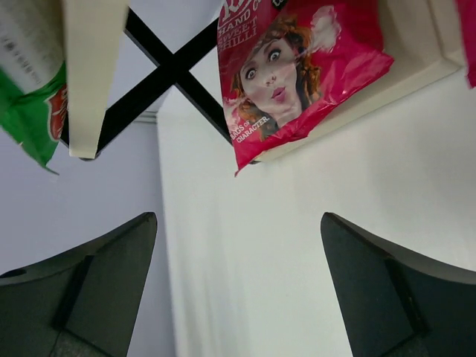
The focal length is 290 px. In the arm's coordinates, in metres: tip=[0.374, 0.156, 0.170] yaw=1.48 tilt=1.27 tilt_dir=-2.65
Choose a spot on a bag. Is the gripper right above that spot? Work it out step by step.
Bag: pixel (294, 57)
Spot straight below the gripper: (414, 210)
Error right in the picture ≈ -0.046 m
Error up in the picture ≈ 0.124 m
Picture right, in the arm's axes = (cos(yaw), sin(yaw)) = (cos(1.48), sin(1.48)) = (0.091, 0.996)
Picture up, in the arm's axes = (-sin(yaw), cos(yaw)) = (-0.996, 0.091)
Move = error right × picture right + error up × picture up = -0.046 × (0.091, 0.996) + 0.124 × (-0.996, 0.091) = (-0.128, -0.035) m
New position = tip + move = (0.374, 0.156) + (-0.128, -0.035) = (0.246, 0.121) m
Length of the move = √((-0.128)² + (-0.035)²) = 0.133 m
Lined up (within 0.02 m)? 0.133 ≥ 0.02, so no
